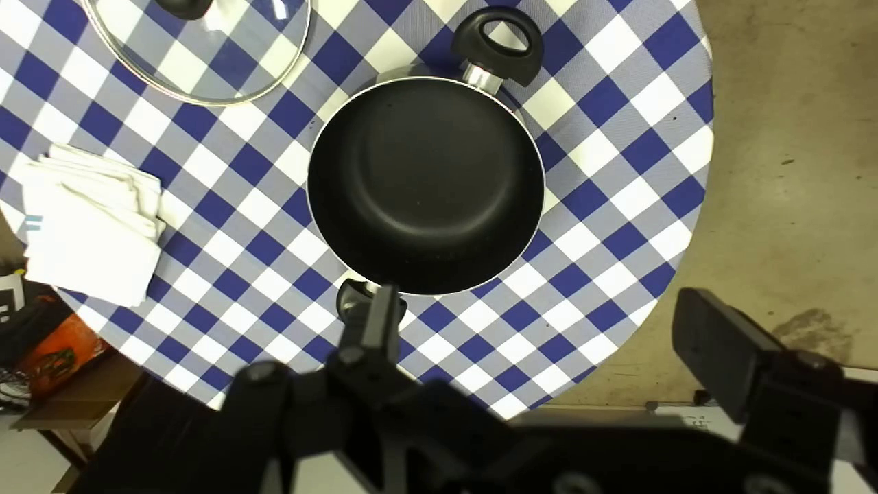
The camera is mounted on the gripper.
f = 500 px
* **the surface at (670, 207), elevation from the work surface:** 0 cm
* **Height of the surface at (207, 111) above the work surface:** 0 cm
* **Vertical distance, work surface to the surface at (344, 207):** 4 cm
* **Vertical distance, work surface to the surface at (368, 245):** 5 cm
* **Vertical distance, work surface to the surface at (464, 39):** 11 cm
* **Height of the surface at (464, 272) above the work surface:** 7 cm
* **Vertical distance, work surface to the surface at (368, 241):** 4 cm
